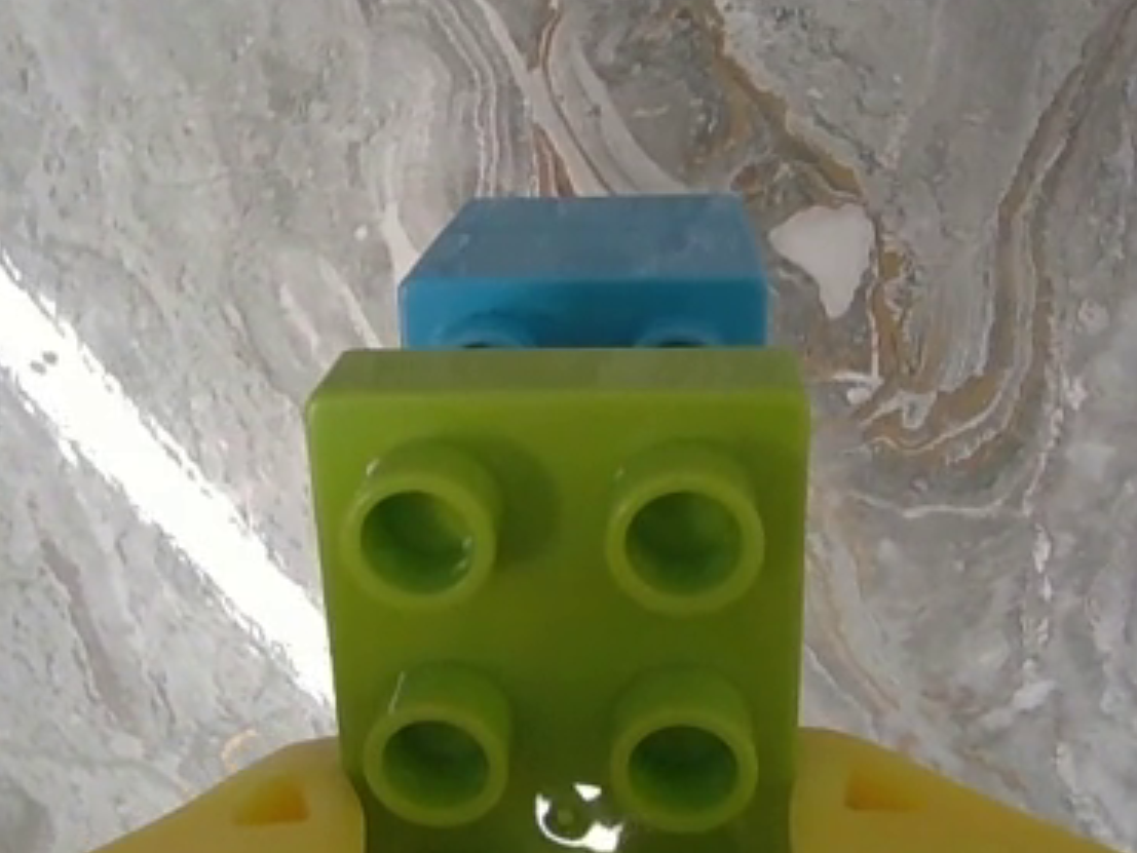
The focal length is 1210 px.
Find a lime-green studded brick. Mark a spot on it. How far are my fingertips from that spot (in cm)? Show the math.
Where the fingertips would meet: pixel (575, 807), depth ≈ 9.3 cm
Lime-green studded brick: pixel (562, 534), depth ≈ 7.8 cm
Forward = object depth - fingertip depth = 7.8 - 9.3 = -1.5 cm
Right of the fingertips ≈ -0.1 cm
Down from the fingertips ≈ -2.4 cm
Straight-line distance = sqrt(forward^2 + right^2 + down^2) = sqrt((-1.5)^2 + (-0.1)^2 + (-2.4)^2) = 2.8 cm
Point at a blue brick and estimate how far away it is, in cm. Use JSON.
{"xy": [528, 272], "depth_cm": 11.3}
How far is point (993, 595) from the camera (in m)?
0.25
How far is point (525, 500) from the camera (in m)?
0.08
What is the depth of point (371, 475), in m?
0.08
